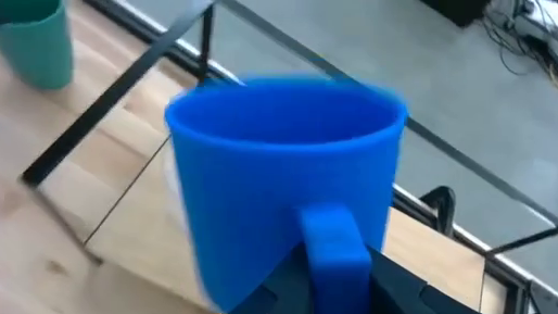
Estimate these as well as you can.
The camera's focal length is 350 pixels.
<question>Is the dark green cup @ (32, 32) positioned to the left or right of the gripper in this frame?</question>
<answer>left</answer>
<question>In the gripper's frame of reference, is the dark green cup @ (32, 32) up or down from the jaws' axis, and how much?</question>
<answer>up 8.2 cm</answer>
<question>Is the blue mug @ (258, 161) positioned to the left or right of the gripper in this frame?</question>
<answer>left</answer>
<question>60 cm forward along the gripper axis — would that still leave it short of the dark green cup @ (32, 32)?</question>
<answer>nope</answer>
